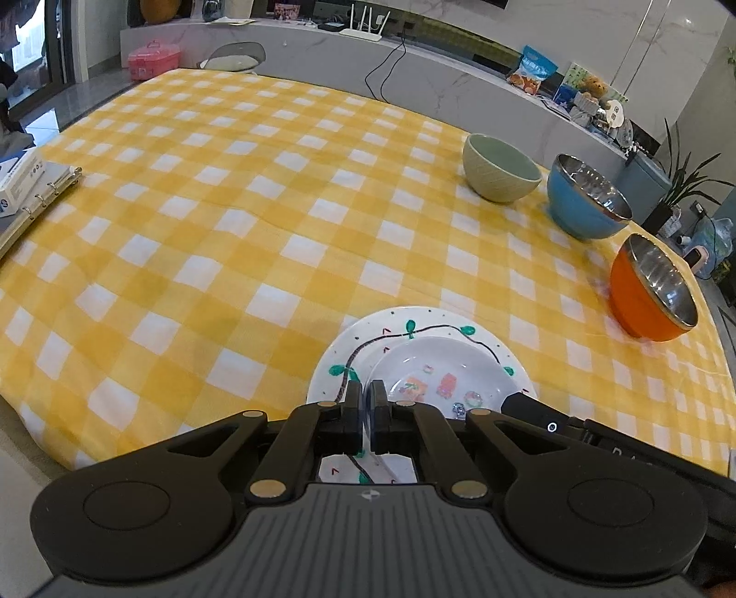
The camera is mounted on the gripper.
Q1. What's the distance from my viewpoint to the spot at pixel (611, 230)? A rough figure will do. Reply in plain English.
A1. 329 millimetres or so.

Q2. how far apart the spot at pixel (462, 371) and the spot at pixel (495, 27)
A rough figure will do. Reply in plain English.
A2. I'd say 1836 millimetres.

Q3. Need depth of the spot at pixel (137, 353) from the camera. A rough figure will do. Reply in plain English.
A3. Estimated at 180 millimetres.

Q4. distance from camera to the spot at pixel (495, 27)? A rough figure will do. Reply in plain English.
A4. Approximately 1194 millimetres.

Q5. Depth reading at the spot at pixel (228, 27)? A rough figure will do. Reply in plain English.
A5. The camera is 1224 millimetres from the spot at pixel (228, 27).

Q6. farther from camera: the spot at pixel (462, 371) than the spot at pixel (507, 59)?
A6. No.

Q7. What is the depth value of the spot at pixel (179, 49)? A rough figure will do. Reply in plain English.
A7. It's about 1294 millimetres away.

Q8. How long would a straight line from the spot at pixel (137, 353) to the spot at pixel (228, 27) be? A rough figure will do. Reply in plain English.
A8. Straight line: 1907 millimetres.

